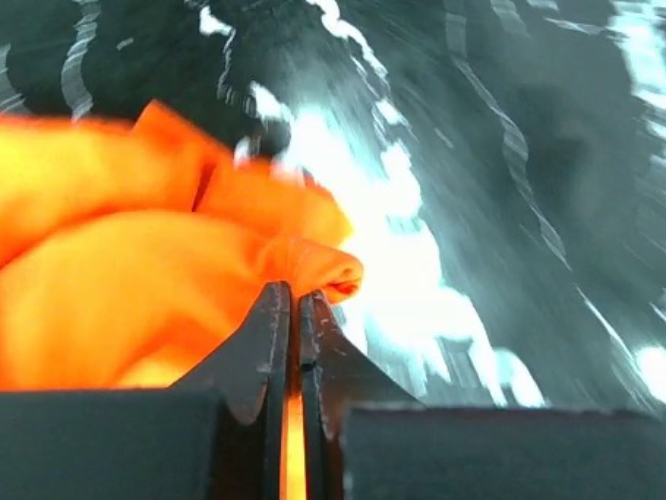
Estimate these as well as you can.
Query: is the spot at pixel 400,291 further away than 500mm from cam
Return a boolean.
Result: false
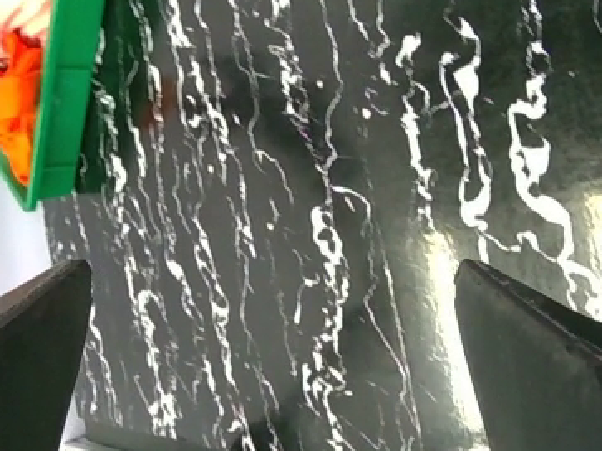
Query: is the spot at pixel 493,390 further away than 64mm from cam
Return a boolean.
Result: true
